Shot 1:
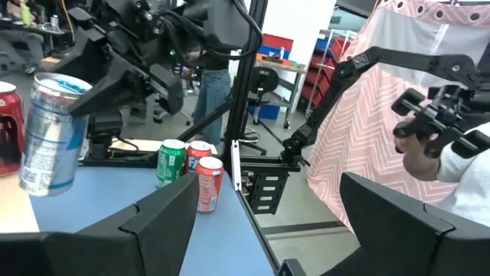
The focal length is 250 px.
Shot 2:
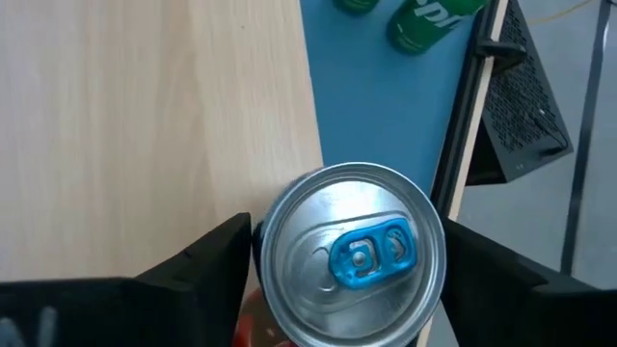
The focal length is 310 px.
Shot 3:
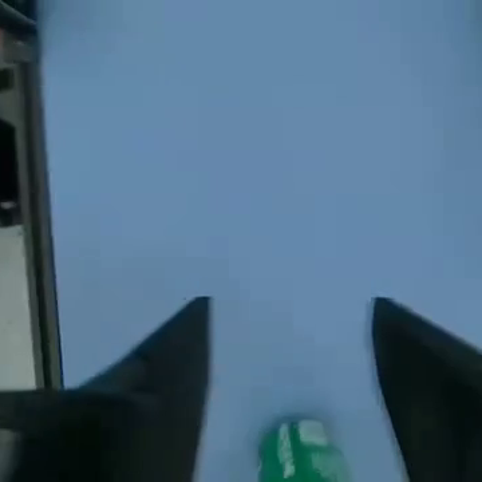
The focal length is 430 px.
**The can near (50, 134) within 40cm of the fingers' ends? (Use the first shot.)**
Yep

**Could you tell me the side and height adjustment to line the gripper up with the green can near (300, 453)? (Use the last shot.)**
Go 1.7cm to the right and 15.5cm down.

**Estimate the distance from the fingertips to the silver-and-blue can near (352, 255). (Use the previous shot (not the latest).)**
2.1cm in a straight line.

